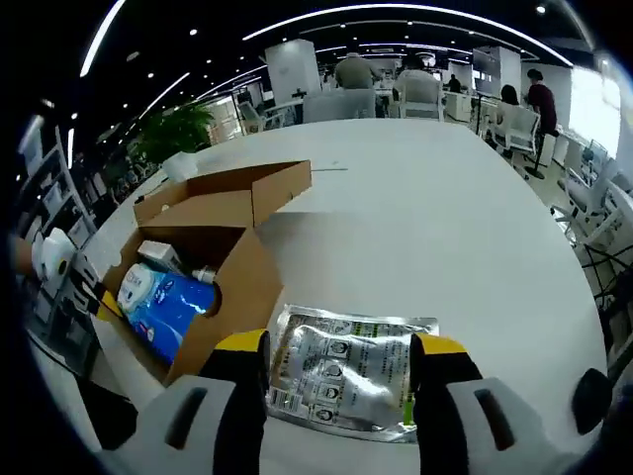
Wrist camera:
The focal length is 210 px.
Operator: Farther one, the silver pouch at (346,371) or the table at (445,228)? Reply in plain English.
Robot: Looks like the table.
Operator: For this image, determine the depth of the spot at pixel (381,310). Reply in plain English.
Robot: It's about 198 mm away.
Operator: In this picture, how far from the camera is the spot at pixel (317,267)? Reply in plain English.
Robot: I'd say 252 mm.
